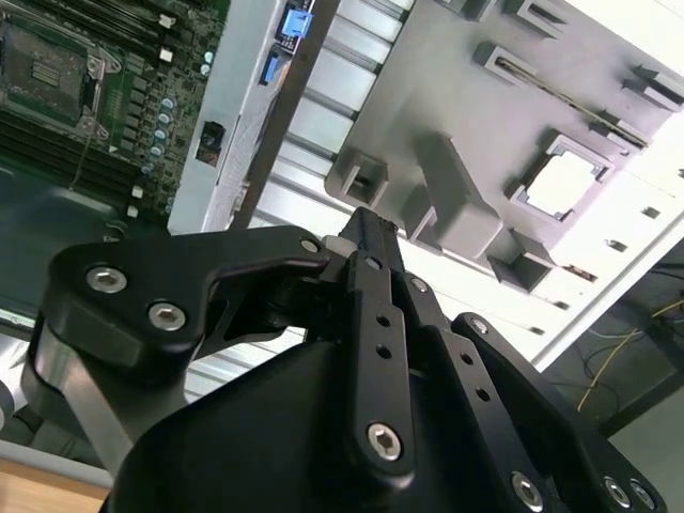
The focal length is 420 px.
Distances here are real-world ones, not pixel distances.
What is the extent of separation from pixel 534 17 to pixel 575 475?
28.8 centimetres

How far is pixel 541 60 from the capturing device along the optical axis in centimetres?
30.9

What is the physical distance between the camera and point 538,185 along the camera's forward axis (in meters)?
0.345

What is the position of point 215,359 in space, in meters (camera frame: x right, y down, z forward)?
(-0.145, 0.122, 0.489)

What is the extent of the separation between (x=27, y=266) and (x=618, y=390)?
6.515ft

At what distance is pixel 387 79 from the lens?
1.056ft

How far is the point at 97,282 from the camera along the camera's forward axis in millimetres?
70

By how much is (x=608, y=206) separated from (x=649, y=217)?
41 millimetres

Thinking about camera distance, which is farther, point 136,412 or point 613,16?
point 613,16

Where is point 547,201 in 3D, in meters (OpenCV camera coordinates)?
(0.174, -0.044, 0.352)

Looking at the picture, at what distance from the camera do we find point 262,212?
39.0 cm

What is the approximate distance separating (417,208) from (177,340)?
308 millimetres

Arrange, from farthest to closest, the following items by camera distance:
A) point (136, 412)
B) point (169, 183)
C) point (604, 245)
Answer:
point (604, 245)
point (169, 183)
point (136, 412)

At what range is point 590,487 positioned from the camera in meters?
0.079

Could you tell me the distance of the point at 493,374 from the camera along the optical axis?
106 millimetres

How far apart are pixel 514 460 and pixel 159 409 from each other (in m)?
0.059

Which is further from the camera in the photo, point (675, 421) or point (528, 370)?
point (675, 421)

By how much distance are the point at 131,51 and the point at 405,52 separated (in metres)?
0.200

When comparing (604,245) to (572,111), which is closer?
(572,111)

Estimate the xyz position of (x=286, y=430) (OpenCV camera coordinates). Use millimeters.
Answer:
(-8, 28, 66)

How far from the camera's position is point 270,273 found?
10.0cm

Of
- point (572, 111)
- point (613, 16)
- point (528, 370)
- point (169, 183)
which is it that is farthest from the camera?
point (169, 183)

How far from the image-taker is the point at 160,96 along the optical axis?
321 mm
